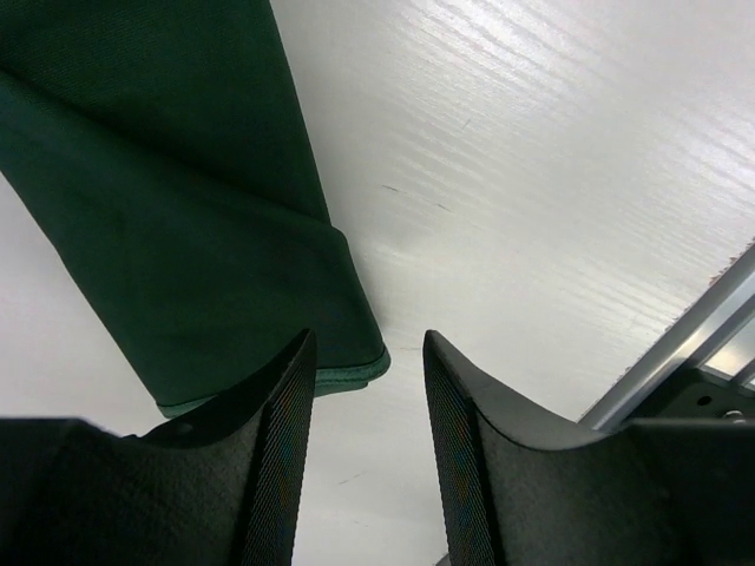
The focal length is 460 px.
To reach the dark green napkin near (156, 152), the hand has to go left.
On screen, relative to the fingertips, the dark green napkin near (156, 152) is higher.
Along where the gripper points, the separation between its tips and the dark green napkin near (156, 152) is 0.034m.
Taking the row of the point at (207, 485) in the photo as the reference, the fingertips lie above it.
